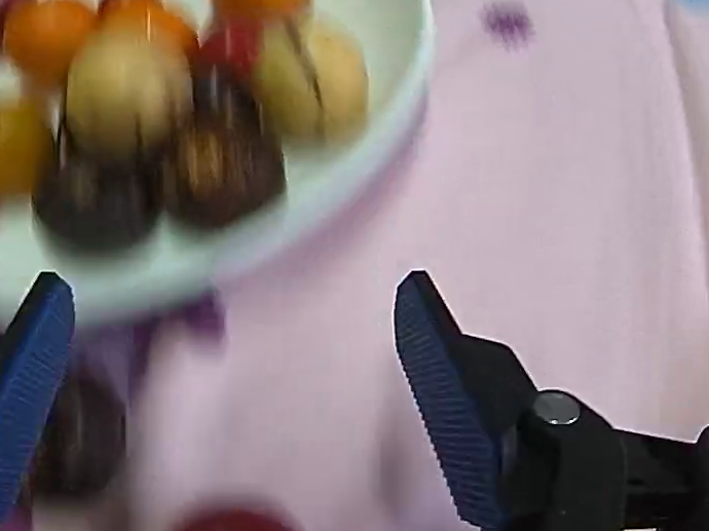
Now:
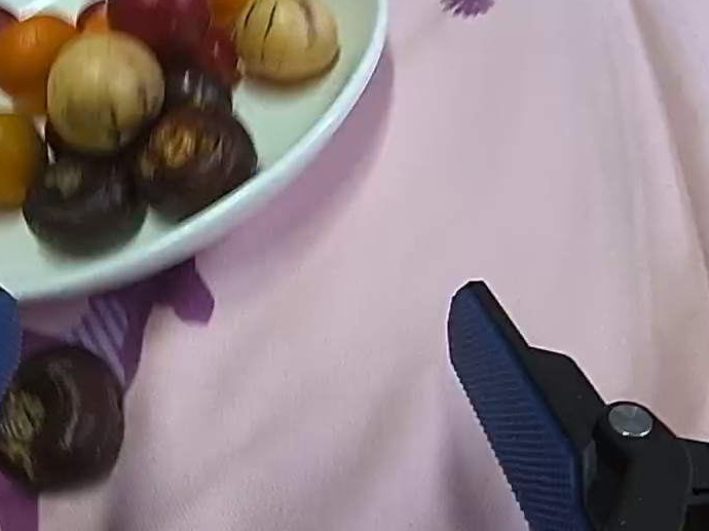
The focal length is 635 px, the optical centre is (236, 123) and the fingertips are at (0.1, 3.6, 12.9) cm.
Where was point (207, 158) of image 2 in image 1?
[233, 177]
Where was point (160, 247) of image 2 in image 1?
[181, 272]
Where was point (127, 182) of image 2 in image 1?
[146, 191]
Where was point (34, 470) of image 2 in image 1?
[30, 483]
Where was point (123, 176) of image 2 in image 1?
[142, 185]
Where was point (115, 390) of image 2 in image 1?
[119, 406]
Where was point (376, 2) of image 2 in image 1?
[421, 25]
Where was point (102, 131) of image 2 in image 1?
[124, 142]
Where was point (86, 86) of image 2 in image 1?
[111, 93]
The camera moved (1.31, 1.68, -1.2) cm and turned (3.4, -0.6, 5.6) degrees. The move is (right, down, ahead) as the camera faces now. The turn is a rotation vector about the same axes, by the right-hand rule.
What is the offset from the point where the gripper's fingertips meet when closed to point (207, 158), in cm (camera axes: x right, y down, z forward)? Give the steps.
Same point in image 1: (233, 177)
Lens distortion: small
With the camera's turn undone = (233, 177) rotated by (-3.4, 0.6, -5.6) degrees = (247, 215)
Disparity in y = 215 - 158 = 57 px
Pixels from centre = 215 - 123 = 92 px
Depth = (focal length × move down - pixels from centre × move ahead) / disparity = (635 × 1.68 - 92 × (-1.2)) / 57 = (1066.8 - (-110.4)) / 57 = 1177.2 / 57 = 20.7 cm
Right of the camera = (x - centre x) × depth / focal length = (207 - 236) × 20.7 / 635 = -0.9 cm
Down from the camera = (y - centre y) × depth / focal length = (158 - 123) × 20.7 / 635 = 1.1 cm
From the fingertips = (right, down, depth) - fingertips = (-0.9, 1.1, 20.7) - (0.1, 3.6, 12.9) = (-1.0, -2.5, 7.8) cm
Between the fingers? no
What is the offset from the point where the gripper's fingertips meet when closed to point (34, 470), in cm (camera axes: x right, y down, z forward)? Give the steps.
Same point in image 1: (30, 483)
Lens distortion: too large to triangulate
Depth by eye ≈ 15.2 cm
Right of the camera ≈ -5.7 cm
Down from the camera ≈ 9.7 cm
From the fingertips = (right, down, depth) - fingertips = (-5.7, 9.7, 15.2) - (0.1, 3.6, 12.9) = (-5.8, 6.1, 2.3) cm
Between the fingers? no
